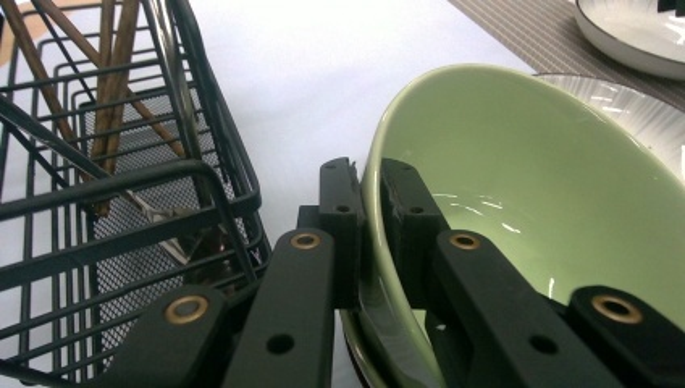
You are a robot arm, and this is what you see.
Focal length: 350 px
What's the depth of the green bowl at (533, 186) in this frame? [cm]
The depth is 18.8 cm.

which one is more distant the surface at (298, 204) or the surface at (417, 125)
The surface at (298, 204) lies farther out.

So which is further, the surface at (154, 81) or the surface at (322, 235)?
The surface at (154, 81) is the more distant one.

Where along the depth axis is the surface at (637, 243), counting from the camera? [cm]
I'd say 16.3 cm.

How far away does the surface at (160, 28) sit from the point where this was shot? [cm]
Its depth is about 12.4 cm.

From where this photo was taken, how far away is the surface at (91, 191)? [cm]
It's about 6.1 cm away.

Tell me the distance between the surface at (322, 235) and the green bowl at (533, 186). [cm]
approx 15.6 cm

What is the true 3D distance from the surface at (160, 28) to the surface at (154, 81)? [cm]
It's about 21.6 cm.

